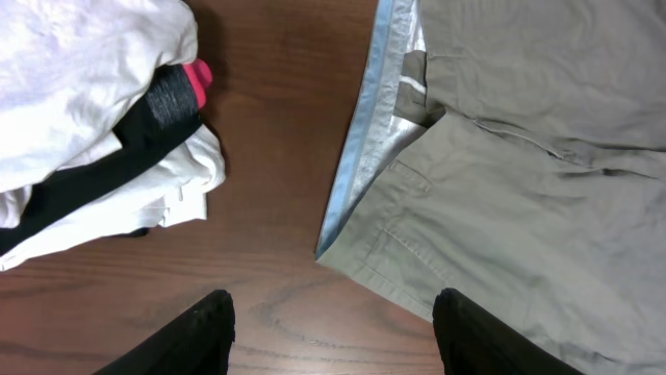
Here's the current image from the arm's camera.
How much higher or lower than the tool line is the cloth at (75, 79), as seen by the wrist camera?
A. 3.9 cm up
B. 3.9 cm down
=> A
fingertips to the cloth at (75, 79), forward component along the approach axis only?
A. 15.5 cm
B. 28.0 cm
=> A
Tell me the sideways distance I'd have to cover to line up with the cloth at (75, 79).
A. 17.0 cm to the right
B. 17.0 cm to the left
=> B
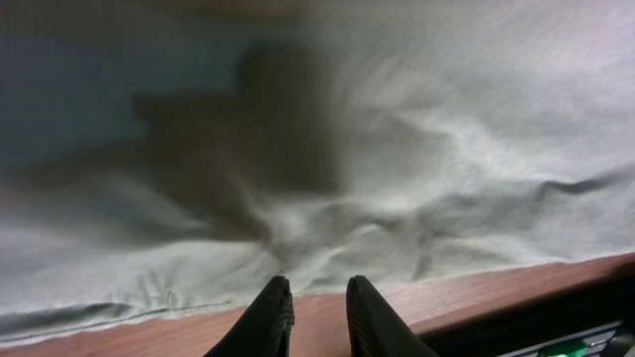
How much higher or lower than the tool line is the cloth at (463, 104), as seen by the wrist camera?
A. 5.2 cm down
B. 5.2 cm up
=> B
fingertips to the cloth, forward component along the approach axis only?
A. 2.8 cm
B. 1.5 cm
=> B
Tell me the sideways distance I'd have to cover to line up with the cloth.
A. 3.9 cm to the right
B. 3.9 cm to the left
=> A
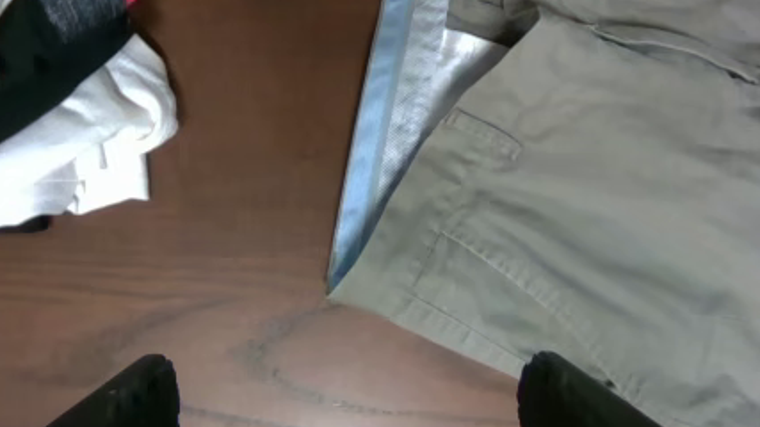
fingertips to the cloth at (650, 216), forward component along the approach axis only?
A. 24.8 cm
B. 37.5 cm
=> A
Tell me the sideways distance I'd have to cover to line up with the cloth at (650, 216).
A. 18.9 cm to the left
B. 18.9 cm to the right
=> B
